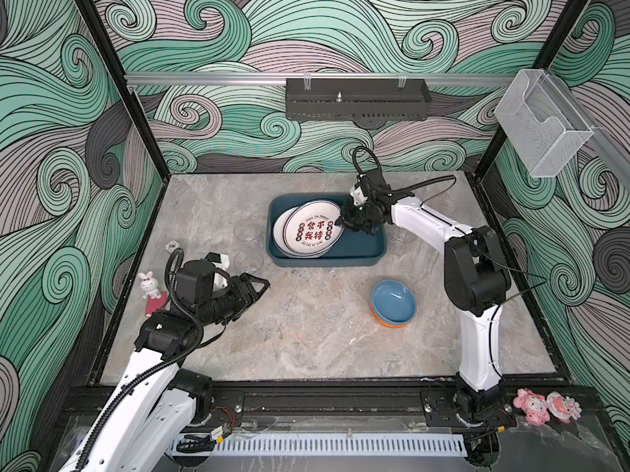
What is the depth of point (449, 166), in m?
1.282
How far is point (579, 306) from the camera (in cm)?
83.6
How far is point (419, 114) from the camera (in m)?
0.949
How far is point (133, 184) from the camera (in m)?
1.074
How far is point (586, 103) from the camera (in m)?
0.818
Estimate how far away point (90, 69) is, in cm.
86.6
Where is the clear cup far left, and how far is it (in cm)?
(246, 231), 106.2 cm
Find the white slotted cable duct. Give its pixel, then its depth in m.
(403, 444), 0.709 m
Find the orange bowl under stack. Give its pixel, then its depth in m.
(398, 326), 0.844 m
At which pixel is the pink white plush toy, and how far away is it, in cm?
(565, 409), 72.4 cm
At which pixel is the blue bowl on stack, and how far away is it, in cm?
(393, 302), 86.4 cm
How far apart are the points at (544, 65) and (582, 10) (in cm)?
14.2
